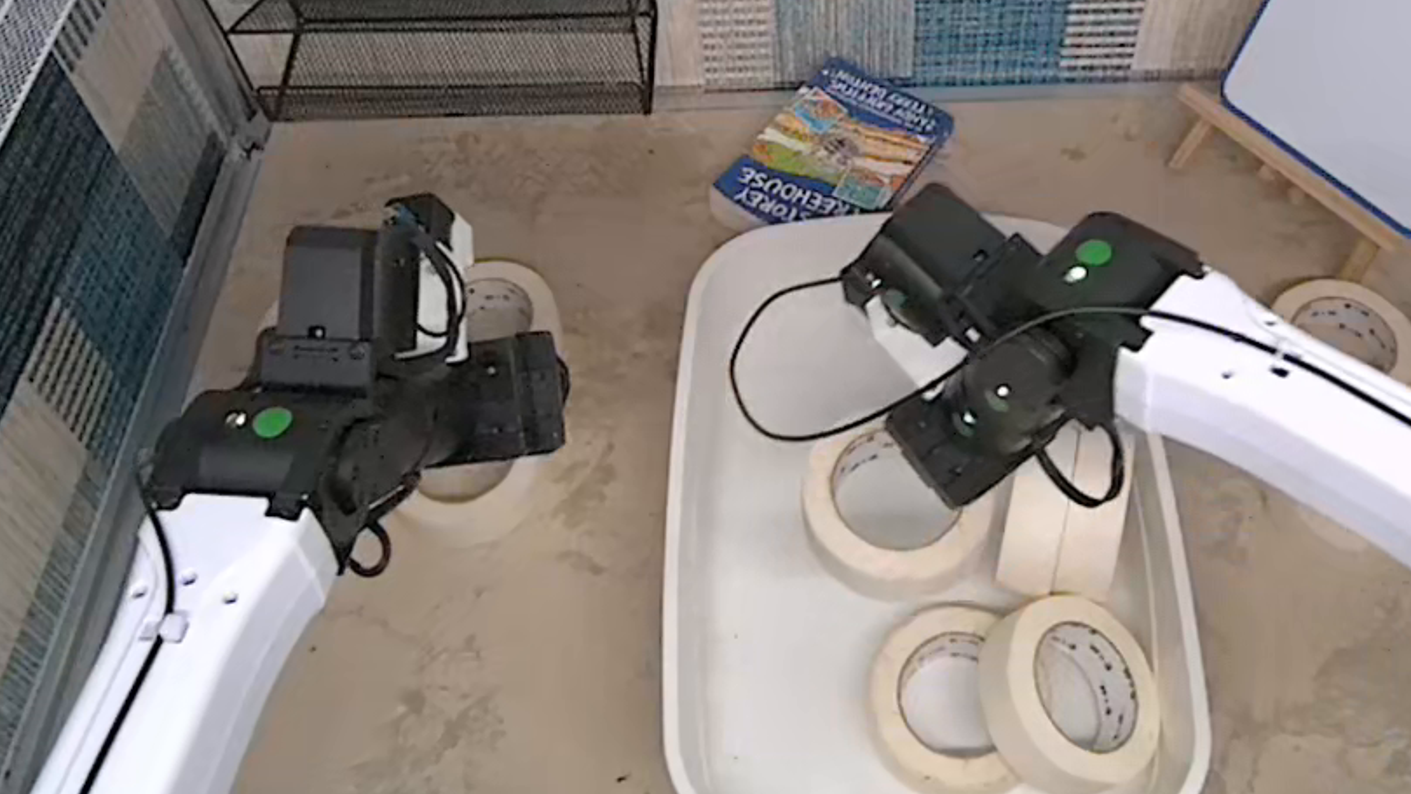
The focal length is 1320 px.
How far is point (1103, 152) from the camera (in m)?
1.195
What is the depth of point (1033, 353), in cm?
57.0
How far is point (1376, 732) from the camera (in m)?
0.869
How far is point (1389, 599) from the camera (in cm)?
92.7
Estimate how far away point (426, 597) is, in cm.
93.4
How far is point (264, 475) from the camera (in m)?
0.524
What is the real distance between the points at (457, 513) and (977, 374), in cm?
46.3
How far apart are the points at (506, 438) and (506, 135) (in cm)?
55.8
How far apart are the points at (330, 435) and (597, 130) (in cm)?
70.8
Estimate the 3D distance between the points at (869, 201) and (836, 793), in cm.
48.2
